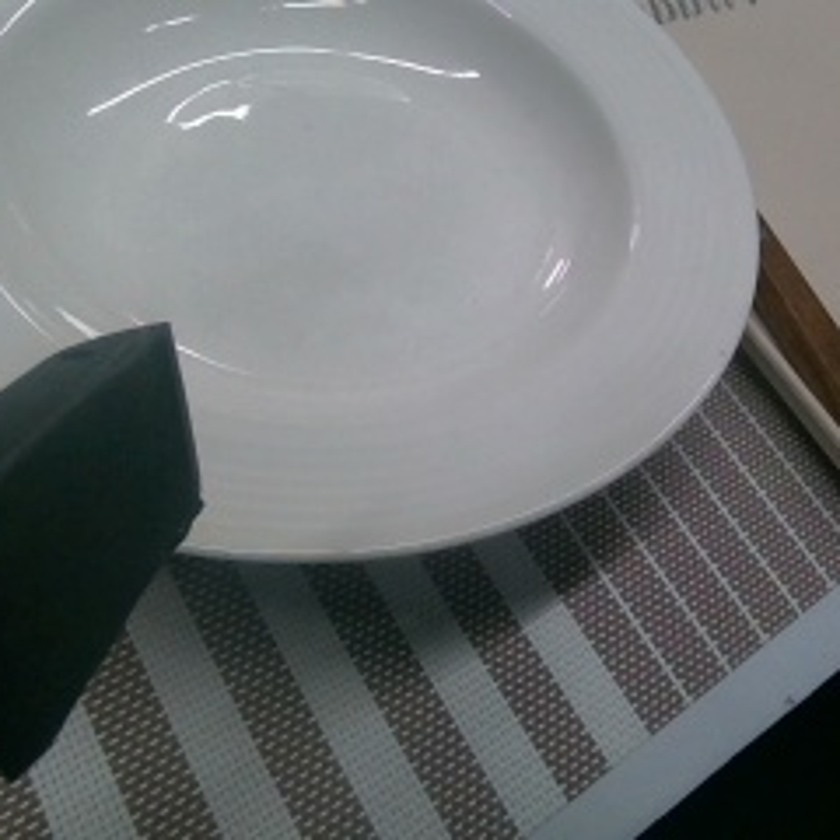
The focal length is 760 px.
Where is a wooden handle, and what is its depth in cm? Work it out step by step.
Position in the image: (813, 344)
Edge pixels: (777, 346), (826, 312)
Apparent size = √((826 − 777)² + (346 − 312)²) = 60 px
Real size ≈ 1.6 cm
Depth = focal length × real size ÷ apparent size = 760 × 1.6 ÷ 60 = 20.3 cm
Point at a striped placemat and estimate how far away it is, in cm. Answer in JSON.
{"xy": [484, 684], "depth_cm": 15.4}
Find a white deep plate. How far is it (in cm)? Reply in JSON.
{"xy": [292, 246], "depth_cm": 18.7}
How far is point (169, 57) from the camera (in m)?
0.200
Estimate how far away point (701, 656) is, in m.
0.168
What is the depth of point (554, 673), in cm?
15.8
